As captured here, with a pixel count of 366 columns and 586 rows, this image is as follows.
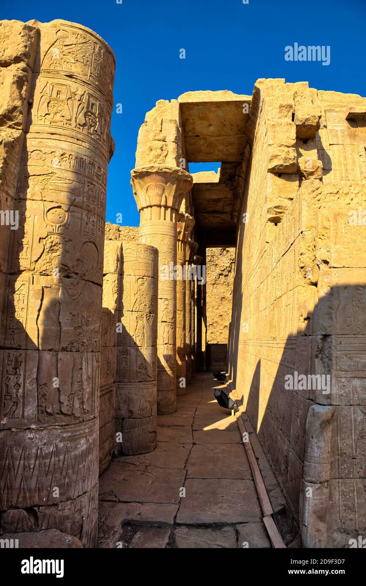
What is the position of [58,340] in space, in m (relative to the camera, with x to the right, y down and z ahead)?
(-0.97, 0.37, 3.21)

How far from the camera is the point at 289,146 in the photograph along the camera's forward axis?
729 centimetres

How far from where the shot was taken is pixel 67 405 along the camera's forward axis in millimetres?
3203

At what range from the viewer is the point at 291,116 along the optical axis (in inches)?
301

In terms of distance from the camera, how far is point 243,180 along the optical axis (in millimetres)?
13297

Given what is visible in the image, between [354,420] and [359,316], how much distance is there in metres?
0.88

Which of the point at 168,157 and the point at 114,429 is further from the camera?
the point at 168,157

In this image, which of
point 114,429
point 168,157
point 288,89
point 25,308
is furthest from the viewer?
point 168,157

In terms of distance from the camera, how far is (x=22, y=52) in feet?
10.8

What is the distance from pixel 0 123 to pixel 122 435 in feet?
15.2

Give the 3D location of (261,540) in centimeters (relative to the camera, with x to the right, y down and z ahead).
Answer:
(68, 214, 355)

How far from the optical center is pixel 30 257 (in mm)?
3211

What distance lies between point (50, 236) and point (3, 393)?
1.26 meters

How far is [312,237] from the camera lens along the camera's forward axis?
4.01m

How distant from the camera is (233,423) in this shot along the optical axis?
27.3ft

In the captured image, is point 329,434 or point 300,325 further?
point 300,325

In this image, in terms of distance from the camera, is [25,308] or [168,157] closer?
[25,308]

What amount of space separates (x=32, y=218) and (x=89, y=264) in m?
0.58

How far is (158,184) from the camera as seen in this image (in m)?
9.71

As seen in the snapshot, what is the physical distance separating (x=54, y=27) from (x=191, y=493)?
4844mm

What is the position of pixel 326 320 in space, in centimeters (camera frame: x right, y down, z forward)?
(124, 24, 355)

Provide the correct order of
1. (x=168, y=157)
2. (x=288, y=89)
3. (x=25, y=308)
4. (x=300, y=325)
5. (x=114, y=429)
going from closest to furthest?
(x=25, y=308)
(x=300, y=325)
(x=114, y=429)
(x=288, y=89)
(x=168, y=157)
